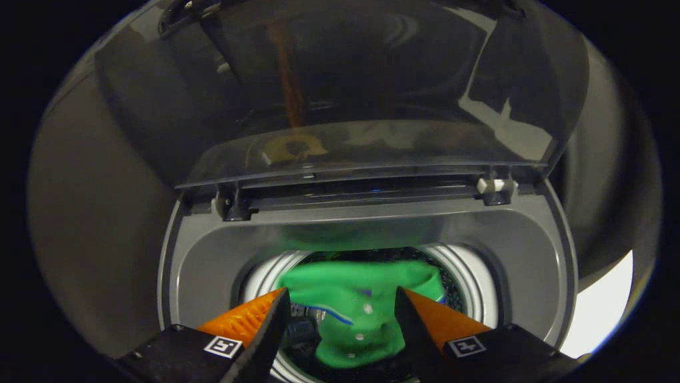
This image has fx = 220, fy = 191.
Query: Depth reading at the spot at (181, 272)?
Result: 0.146m
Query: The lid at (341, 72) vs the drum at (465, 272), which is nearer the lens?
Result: the lid
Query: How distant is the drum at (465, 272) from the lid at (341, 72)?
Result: 0.235m
